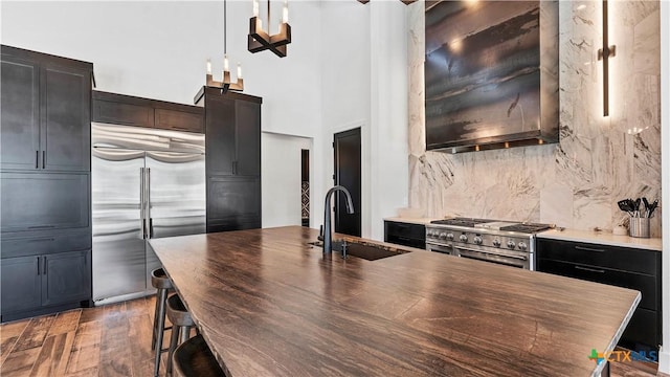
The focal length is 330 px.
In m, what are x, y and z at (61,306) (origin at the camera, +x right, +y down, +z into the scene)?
(-2.65, 1.14, 3.16)

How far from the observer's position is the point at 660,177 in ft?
8.55

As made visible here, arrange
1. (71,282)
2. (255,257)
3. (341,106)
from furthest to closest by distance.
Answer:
(341,106)
(71,282)
(255,257)

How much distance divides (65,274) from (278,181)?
3113mm

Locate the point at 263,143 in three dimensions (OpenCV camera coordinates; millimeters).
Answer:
(-1186, -736, 5406)

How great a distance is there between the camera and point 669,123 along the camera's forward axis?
84.4 inches

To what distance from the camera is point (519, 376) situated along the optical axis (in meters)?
0.64

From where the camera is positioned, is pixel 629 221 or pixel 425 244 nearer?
pixel 629 221

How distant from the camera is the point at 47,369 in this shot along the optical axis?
2.21 meters

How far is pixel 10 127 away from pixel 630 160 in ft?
17.8

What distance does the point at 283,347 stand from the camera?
0.78m

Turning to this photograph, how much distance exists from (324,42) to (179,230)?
4.04 m

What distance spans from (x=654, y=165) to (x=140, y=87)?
17.4 ft

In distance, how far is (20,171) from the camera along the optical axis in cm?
297

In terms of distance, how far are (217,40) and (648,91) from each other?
4.89 metres

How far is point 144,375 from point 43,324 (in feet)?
5.17

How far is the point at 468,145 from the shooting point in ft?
11.3

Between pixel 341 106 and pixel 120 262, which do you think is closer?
pixel 120 262

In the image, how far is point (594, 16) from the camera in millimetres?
2969

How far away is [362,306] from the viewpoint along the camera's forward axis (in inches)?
40.5

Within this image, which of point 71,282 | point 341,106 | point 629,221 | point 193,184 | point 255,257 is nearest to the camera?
point 255,257

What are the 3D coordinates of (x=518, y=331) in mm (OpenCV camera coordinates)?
(473, 368, 842)

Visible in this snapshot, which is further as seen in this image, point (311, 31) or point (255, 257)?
point (311, 31)
